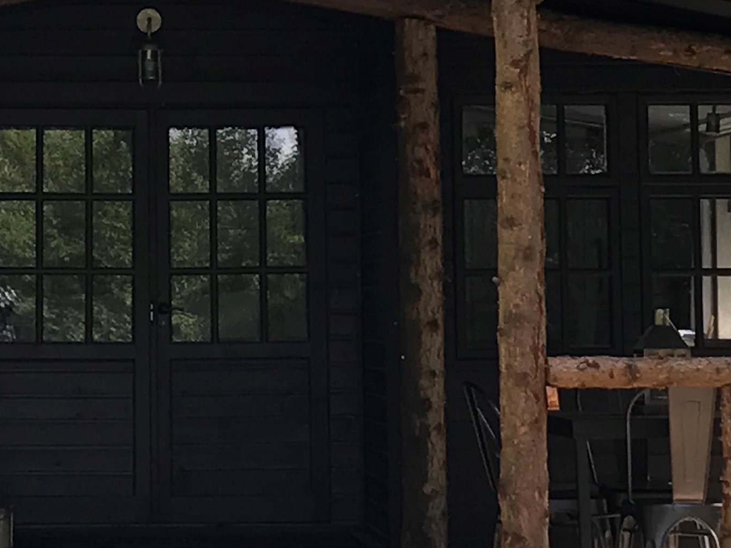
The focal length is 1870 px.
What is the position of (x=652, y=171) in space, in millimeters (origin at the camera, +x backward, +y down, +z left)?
(-9877, -535, -1483)

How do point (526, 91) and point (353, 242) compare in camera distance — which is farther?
point (353, 242)

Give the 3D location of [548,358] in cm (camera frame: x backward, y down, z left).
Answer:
(-742, 33, -71)

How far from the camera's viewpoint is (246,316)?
10.1 metres

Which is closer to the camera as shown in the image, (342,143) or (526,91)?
(526,91)

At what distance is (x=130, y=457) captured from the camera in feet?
32.8

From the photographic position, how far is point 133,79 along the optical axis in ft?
32.6

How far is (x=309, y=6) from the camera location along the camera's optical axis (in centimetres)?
974

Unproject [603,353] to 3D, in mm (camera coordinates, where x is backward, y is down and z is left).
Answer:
(-9892, 415, -1236)

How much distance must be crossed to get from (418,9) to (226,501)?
2909 mm

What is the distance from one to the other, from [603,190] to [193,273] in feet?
7.28

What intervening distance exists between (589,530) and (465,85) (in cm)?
268

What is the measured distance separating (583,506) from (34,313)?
11.2 ft

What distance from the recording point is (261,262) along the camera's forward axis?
10.1 metres

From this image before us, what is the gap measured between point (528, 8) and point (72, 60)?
3.31m

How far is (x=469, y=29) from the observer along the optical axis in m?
9.05

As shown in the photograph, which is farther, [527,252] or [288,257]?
[288,257]

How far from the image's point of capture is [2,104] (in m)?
9.81

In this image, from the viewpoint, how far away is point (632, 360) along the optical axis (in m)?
7.37

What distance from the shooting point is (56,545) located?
971cm

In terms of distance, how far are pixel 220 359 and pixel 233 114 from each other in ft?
4.35
